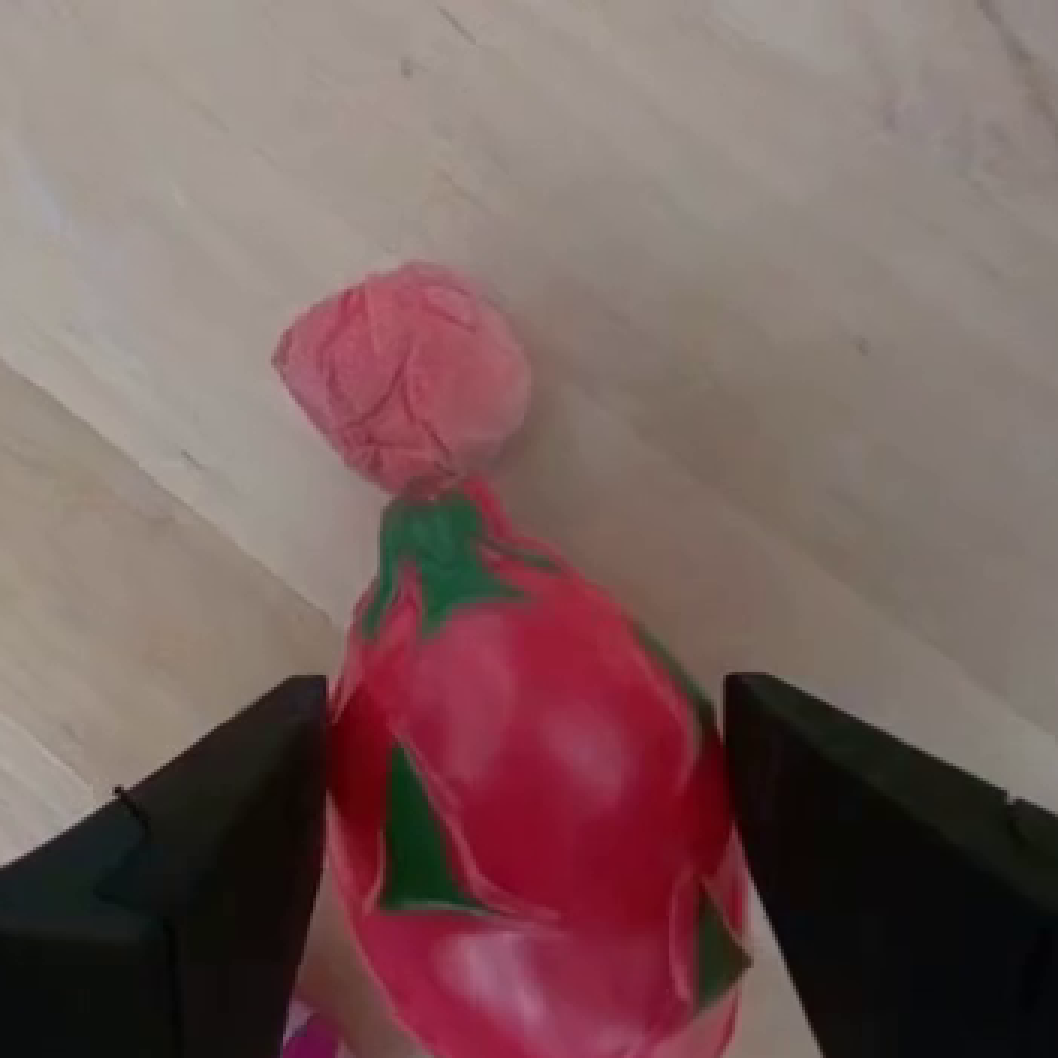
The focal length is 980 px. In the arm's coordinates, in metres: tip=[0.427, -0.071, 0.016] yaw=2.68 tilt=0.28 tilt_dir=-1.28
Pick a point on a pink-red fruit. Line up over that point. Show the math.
Pink-red fruit: pixel (525, 806)
Going straight down, the gripper lands at: (526, 714)
Offset right in the picture ≈ 0.003 m
Offset up in the picture ≈ -0.001 m
Picture right, in the arm's axes = (cos(yaw), sin(yaw)) = (cos(2.68), sin(2.68)) = (-0.895, 0.445)
Picture up, in the arm's axes = (-sin(yaw), cos(yaw)) = (-0.445, -0.895)
Move = offset right × picture right + offset up × picture up = 0.003 × (-0.895, 0.445) + (-0.001) × (-0.445, -0.895) = (-0.002, 0.002) m
Target = tip + move = (0.427, -0.071) + (-0.002, 0.002) = (0.425, -0.069) m
Length of the move = √((-0.002)² + 0.002²) = 0.003 m
Already lined up (within 0.02 m)? 0.003 < 0.02, so yes
